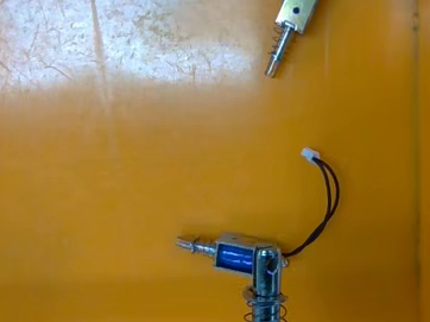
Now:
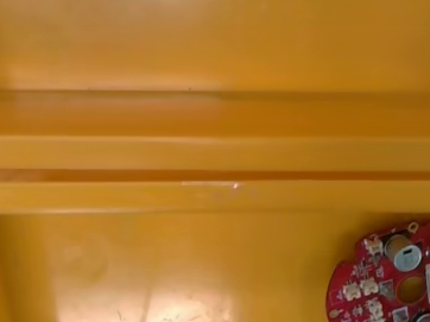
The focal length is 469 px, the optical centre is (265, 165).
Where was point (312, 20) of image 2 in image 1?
[202, 305]
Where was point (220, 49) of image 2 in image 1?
out of view
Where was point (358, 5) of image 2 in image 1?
[240, 290]
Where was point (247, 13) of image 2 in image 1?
[143, 302]
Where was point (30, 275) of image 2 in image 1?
out of view
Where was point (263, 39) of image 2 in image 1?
out of view
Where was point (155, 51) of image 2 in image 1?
out of view
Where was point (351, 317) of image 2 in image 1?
out of view
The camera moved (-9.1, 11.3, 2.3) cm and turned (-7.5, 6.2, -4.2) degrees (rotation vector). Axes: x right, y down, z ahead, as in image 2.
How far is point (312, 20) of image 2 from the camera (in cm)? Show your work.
In image 1: (202, 305)
Lens distortion: small
Without the rotation = (202, 305) rotated by (7.5, -6.2, 4.2) degrees = (144, 236)
Parallax in y = 236 − 20 = 216 px
Pixels from centre = 236 − 165 = 71 px
Depth = (focal length × move down − pixels from centre × move ahead) ÷ parallax = (469 × 11.3 − 71 × 2.3) ÷ 216 = (5299.7 − 163.3) ÷ 216 = 5136.4 ÷ 216 = 23.8 cm
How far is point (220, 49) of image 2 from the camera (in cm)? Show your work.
In image 1: out of view, so can't triangulate
Estimated depth ≈ 24.0 cm
